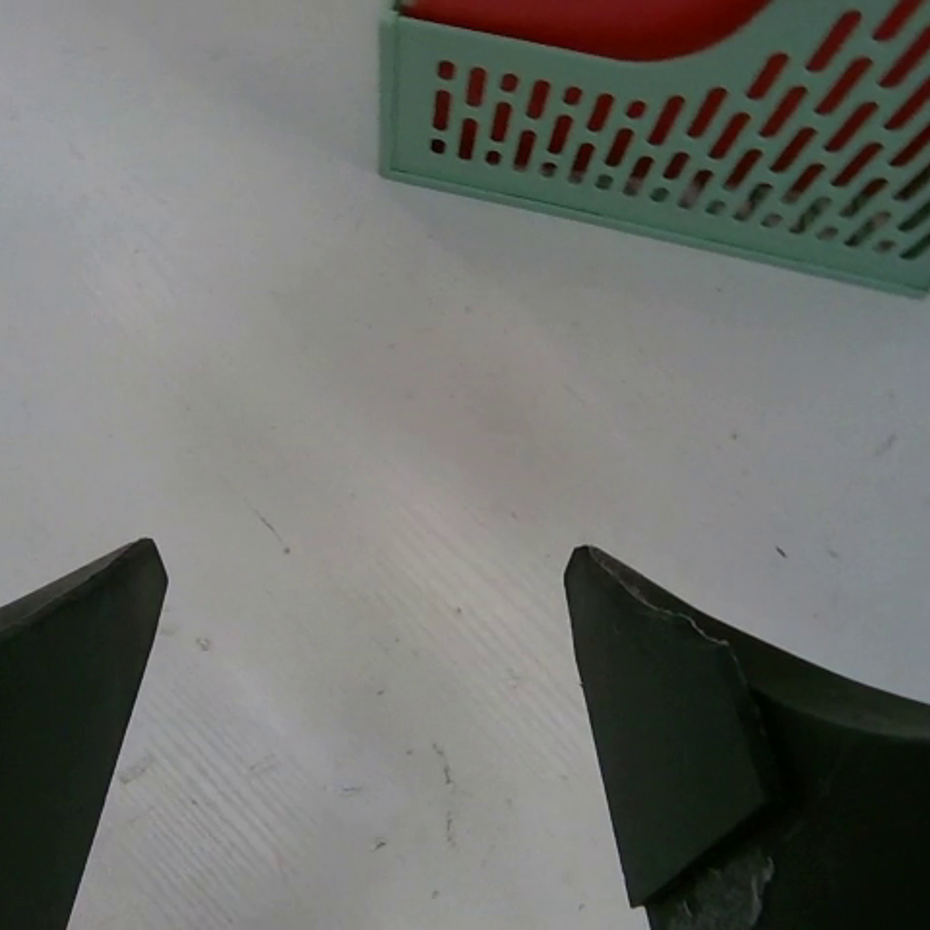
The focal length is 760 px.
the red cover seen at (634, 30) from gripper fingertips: 0.21 m
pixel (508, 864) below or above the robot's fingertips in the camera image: below
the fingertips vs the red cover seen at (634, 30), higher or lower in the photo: lower
